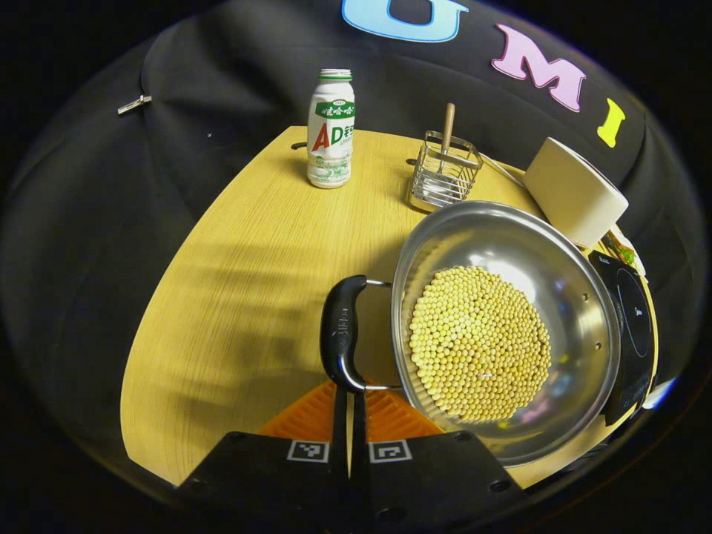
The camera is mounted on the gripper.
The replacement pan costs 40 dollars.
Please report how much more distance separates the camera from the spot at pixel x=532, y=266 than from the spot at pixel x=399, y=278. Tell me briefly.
8.2 cm more distance.
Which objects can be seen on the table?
Bottle, wire basket, metal pan, beans, off-white box-like object, black panel
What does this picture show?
A gripper is at the handle of a metal pan on a wooden table, with other items nearby and colourful letters on a black backdrop behind.
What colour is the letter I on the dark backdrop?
The letter I is yellow.
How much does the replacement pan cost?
The replacement pan costs 40 dollars.
